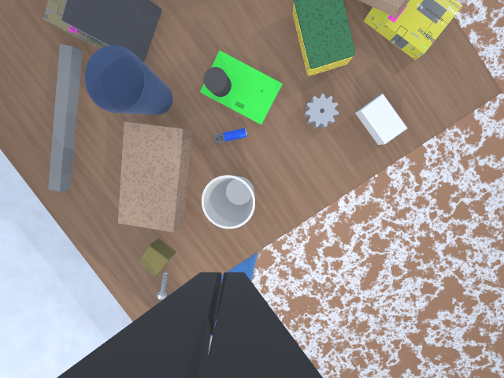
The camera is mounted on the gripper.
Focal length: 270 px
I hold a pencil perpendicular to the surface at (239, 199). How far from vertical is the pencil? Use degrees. 1
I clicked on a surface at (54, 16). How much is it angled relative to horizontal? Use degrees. 0
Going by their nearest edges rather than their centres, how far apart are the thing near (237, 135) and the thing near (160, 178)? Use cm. 3.7
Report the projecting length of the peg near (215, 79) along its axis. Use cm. 3.3
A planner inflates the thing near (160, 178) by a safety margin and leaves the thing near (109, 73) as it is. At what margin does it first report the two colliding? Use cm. 1.3
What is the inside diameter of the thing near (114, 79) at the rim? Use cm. 7.4
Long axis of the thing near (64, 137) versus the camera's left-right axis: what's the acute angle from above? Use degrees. 79
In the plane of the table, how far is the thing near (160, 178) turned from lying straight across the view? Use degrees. 82
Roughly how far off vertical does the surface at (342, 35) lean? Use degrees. 90
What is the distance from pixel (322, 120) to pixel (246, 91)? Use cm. 12.0
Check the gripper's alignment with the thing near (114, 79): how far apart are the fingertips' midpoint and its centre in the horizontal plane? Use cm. 22.0
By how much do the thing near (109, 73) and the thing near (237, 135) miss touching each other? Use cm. 8.2
